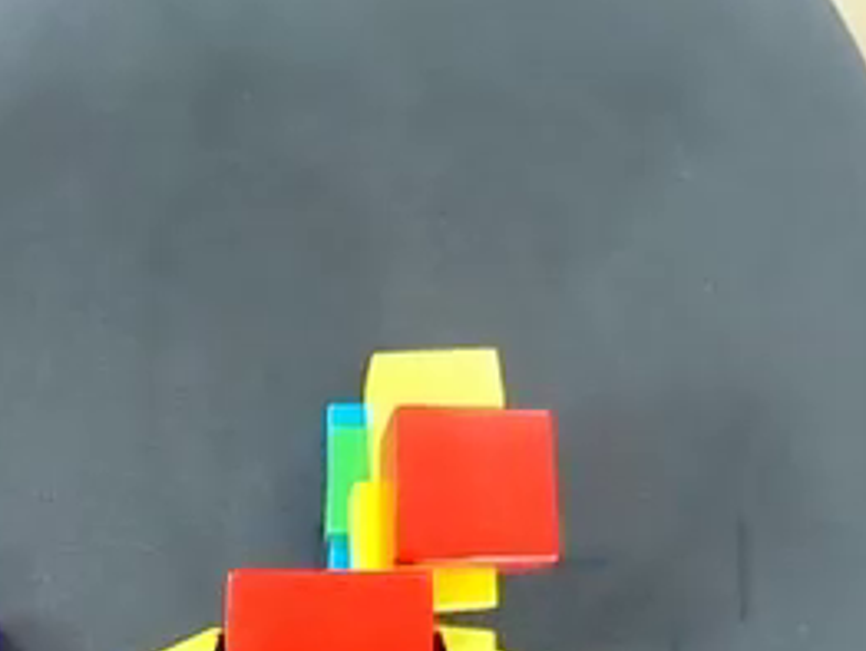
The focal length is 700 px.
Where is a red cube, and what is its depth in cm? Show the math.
Location: (471, 474)
Opposite edges: (391, 487), (556, 487)
Apparent size = 556 - 391 = 165 px
True size ~ 3.1 cm
Distance from the camera = focal length * true size / apparent size = 700 * 3.1 / 165 = 13.2 cm
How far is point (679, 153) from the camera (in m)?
0.30
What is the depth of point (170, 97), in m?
0.30
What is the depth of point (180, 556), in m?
0.23
